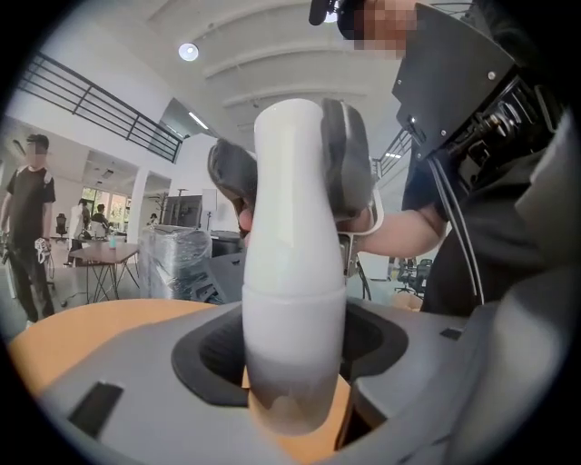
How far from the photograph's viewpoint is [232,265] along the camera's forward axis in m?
1.193

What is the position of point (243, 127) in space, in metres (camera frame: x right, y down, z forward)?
(-2.665, -5.896, 6.643)

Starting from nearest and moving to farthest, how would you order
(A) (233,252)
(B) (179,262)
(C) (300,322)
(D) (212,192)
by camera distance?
(C) (300,322)
(B) (179,262)
(A) (233,252)
(D) (212,192)

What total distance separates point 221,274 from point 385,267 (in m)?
7.035

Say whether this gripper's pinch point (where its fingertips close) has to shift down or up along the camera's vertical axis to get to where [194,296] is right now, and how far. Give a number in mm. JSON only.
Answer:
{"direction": "down", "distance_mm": 542}

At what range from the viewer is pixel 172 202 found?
3.110m

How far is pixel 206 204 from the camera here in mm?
2909

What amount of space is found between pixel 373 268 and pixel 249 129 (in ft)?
32.710

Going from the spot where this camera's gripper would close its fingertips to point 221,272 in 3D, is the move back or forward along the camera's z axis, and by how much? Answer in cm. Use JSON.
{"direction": "forward", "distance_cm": 91.5}

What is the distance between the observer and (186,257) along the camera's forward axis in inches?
49.44

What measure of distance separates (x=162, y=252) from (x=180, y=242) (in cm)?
22.5

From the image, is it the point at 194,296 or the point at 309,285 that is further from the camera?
the point at 194,296

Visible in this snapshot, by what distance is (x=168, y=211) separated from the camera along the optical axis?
307.9 centimetres

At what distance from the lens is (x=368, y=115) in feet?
14.680

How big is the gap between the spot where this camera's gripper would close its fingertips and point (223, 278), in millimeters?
1102

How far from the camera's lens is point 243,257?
1.405 m

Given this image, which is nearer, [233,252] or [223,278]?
[223,278]

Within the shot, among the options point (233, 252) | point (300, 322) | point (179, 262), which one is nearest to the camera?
point (300, 322)

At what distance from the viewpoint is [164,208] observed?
3.141 metres

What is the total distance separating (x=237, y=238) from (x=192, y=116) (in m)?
6.721

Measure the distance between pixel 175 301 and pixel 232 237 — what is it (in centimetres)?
156.7

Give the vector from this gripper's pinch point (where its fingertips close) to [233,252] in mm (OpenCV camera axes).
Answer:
(-953, 335, 2086)

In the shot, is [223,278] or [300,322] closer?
[300,322]

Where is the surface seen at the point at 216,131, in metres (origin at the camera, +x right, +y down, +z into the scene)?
(-3.643, -4.881, 5.470)

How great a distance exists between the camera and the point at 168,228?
125.6cm

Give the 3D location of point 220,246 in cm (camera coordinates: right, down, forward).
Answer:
(-115.2, 29.0, 211.2)

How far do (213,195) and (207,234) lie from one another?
1.733 meters
